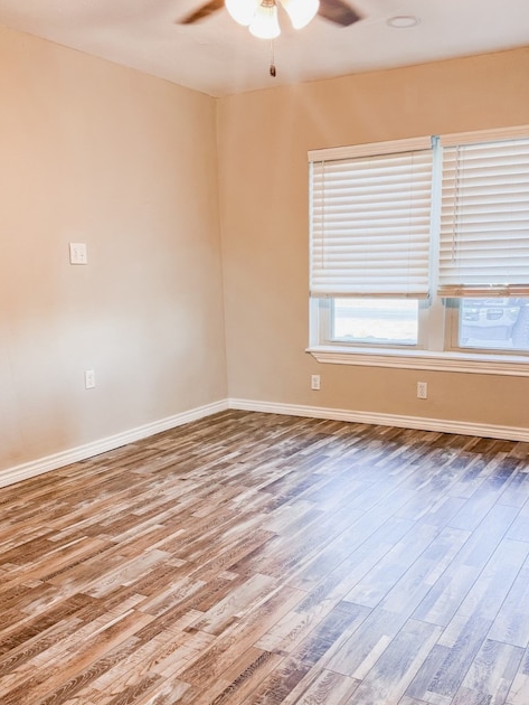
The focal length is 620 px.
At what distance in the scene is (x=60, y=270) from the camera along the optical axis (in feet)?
12.5

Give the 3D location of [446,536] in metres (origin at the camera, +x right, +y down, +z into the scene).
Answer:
(0.81, 0.81, 2.68)

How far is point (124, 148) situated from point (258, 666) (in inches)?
134

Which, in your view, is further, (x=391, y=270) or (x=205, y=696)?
(x=391, y=270)

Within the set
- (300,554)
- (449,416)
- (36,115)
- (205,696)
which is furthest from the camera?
(449,416)

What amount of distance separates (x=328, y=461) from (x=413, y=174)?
6.71 ft

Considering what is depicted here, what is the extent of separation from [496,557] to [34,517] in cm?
216

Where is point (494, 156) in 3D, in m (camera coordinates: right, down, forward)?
(1.47, -1.25, 3.96)

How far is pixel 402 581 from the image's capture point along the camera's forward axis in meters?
2.32

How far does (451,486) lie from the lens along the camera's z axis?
328cm

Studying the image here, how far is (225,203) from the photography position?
5.07m

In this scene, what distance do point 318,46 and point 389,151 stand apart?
911mm

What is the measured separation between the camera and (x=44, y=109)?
3656mm

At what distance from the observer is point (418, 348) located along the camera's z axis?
4455 millimetres

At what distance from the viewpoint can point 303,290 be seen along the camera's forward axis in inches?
190

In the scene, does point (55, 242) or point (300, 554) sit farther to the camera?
point (55, 242)

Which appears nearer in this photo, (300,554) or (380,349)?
(300,554)

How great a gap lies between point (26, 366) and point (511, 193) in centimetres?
315

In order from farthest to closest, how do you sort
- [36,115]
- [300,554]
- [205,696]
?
[36,115]
[300,554]
[205,696]

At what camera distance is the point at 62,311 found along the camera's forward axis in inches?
151

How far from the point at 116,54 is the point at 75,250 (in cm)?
122

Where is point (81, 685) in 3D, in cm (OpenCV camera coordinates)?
(-53, 97, 180)

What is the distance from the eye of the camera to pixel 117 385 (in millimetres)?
4246
